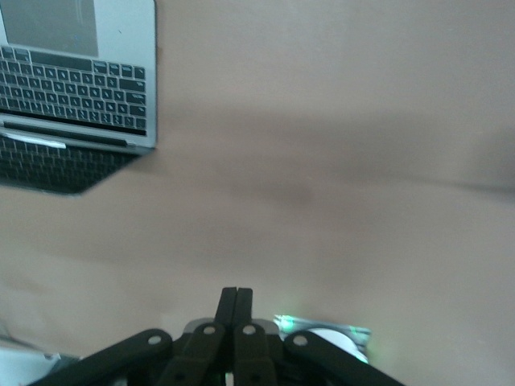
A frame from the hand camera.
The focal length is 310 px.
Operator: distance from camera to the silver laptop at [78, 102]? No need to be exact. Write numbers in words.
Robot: Four hundred seventy-four millimetres.
